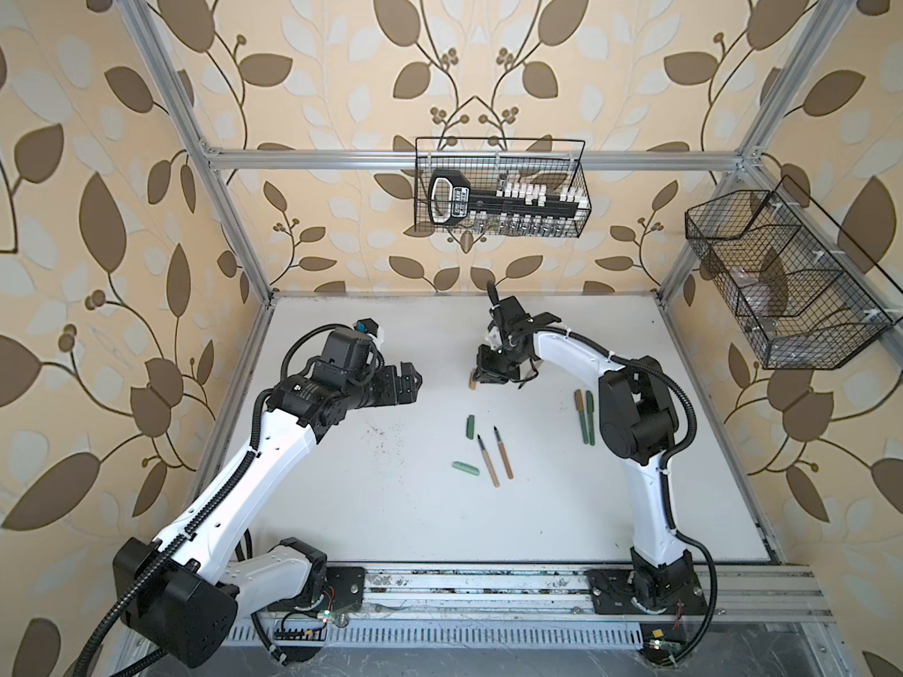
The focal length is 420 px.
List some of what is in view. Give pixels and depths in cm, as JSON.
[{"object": "side wire basket", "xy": [804, 297], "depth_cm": 74.5}]
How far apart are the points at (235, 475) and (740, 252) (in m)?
1.029
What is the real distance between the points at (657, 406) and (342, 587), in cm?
61.8
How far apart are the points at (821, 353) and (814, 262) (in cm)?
18.4
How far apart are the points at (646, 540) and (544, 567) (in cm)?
21.5
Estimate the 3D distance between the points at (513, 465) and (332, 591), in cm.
42.4
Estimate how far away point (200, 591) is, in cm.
38.2
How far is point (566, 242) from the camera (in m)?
1.143
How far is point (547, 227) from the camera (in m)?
0.900
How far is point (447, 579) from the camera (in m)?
0.765
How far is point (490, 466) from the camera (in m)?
0.902
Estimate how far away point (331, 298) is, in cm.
125.1
